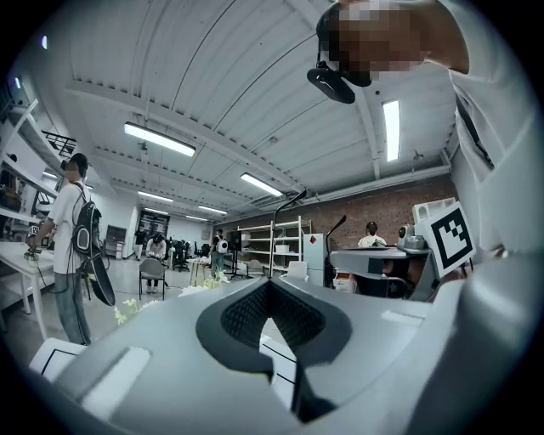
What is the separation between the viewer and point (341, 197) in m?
3.352

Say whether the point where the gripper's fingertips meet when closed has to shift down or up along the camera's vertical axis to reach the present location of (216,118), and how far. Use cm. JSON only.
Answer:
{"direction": "up", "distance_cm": 153.4}

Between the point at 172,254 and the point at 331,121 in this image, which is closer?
the point at 331,121

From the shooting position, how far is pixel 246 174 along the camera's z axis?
99.25 inches

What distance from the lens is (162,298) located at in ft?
6.195

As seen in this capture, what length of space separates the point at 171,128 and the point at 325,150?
2878 mm

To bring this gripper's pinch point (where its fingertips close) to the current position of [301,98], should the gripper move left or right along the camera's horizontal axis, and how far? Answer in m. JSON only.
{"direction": "right", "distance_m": 0.432}

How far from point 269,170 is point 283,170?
466 millimetres

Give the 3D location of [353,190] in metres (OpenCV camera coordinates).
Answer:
(2.172, -0.601, 2.860)

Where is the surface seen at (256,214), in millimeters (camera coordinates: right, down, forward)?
(-485, 7, 5441)

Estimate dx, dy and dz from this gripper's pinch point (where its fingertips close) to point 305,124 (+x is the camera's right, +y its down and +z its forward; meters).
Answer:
(0.584, -1.456, 1.594)

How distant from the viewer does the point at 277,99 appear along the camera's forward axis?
1.347 meters

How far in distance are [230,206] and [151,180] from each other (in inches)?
122.41

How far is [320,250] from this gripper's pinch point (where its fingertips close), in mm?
3156

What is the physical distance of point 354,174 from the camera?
9.310 ft

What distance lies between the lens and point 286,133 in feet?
6.305

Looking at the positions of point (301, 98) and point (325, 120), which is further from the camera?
point (325, 120)

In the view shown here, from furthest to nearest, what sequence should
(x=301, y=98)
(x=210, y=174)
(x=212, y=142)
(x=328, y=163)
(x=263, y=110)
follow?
1. (x=210, y=174)
2. (x=328, y=163)
3. (x=212, y=142)
4. (x=263, y=110)
5. (x=301, y=98)

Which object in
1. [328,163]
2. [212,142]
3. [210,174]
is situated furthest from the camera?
[210,174]

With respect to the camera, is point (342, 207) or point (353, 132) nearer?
point (353, 132)

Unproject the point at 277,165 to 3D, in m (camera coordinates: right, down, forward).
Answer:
(0.227, -1.120, 2.789)

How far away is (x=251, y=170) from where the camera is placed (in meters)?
3.003

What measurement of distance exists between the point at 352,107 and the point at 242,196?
400.4 centimetres

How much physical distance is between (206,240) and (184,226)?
1173 mm

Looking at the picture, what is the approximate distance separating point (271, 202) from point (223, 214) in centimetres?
237.6

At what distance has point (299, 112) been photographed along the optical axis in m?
1.515

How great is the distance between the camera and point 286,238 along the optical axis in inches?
146.96
